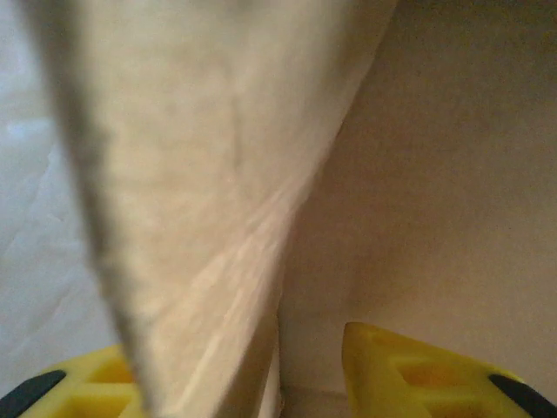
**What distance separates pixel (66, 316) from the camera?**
Approximately 5.5 inches.

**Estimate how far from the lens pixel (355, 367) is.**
Approximately 3.1 inches.

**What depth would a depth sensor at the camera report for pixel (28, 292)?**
Approximately 5.5 inches.

